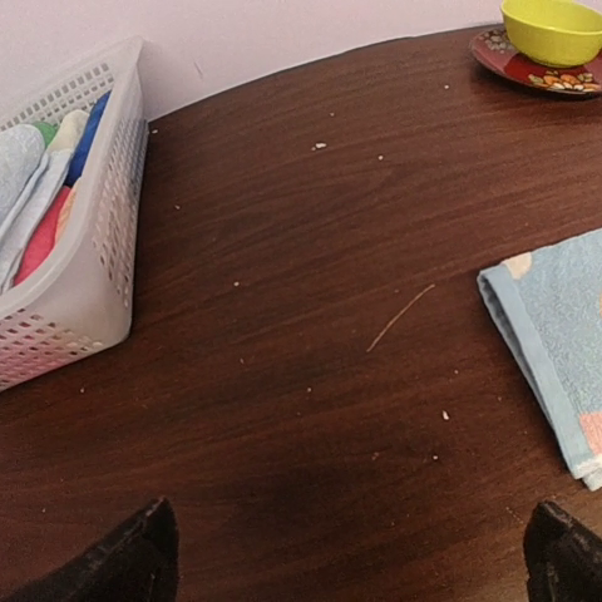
Question: Moving the basket at pixel (69, 312) the greatest distance sideways to touch a side border, which border, left or right, would it touch?
Answer: right

Question: Suppose the red flowered plate at pixel (596, 78) gets bumped rightward in the photo. Does that move it toward the centre?
Answer: no

